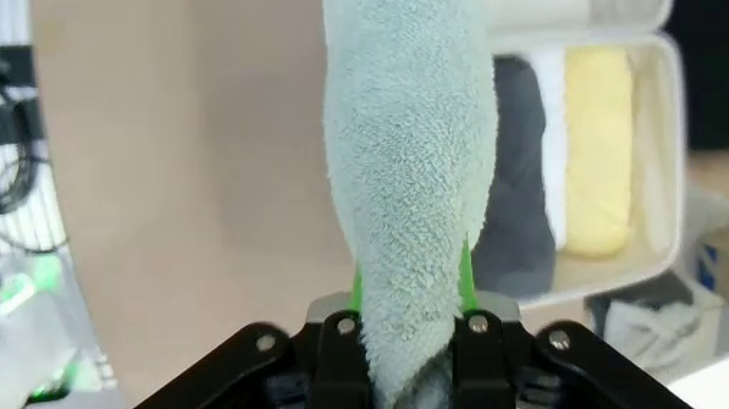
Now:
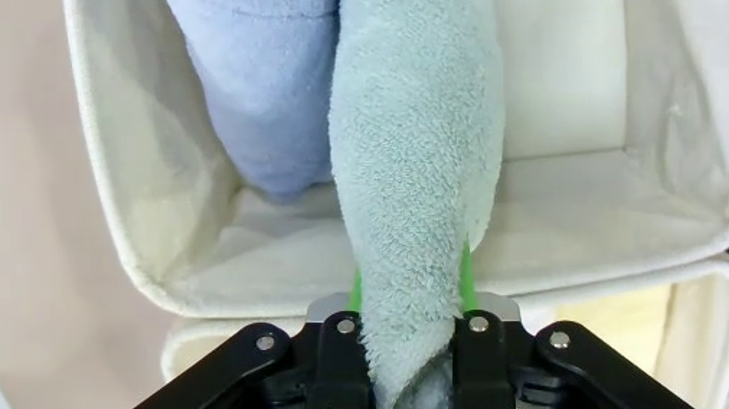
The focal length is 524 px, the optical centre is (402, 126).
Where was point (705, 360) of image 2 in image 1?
[662, 120]
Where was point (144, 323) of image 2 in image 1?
[264, 163]
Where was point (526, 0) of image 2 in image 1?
out of view
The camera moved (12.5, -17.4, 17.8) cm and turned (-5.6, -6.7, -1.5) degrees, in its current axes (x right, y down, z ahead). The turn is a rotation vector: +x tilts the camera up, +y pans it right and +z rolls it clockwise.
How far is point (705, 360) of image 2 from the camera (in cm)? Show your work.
In image 1: (662, 120)
Lens distortion: too large to triangulate
Depth by eye ≈ 24.1 cm
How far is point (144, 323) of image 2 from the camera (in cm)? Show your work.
In image 1: (264, 163)
Lens distortion: too large to triangulate
Depth by eye ≈ 36.3 cm
